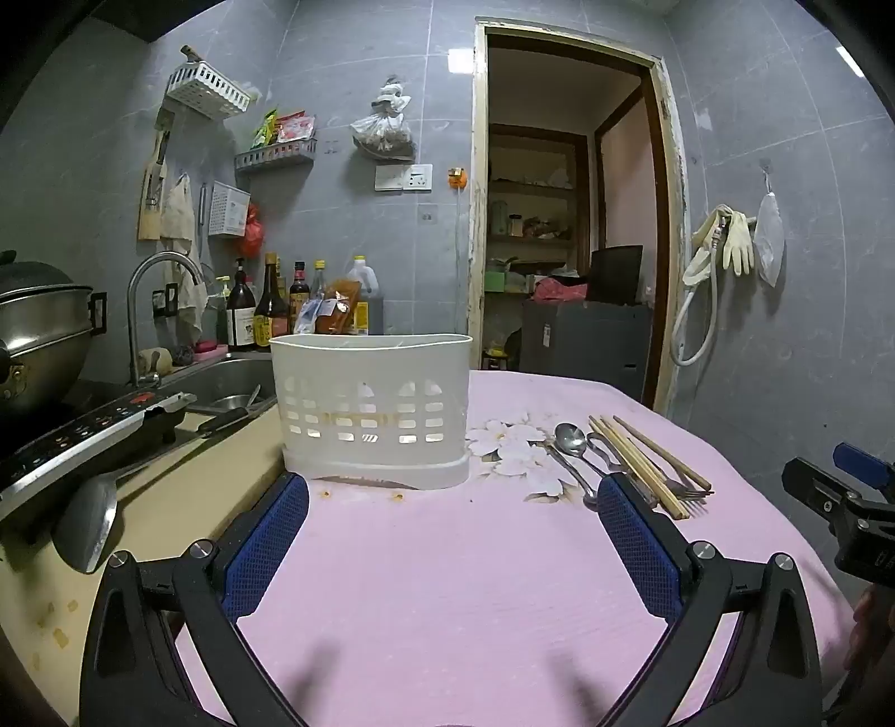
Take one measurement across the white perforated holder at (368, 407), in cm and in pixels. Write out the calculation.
Actual size ≈ 13.8 cm
Edge pixels: (371, 335), (371, 480)
Size in pixels = 480 − 335 = 145 px
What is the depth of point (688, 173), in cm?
83.9
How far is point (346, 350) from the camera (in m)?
0.262
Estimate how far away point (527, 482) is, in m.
0.298
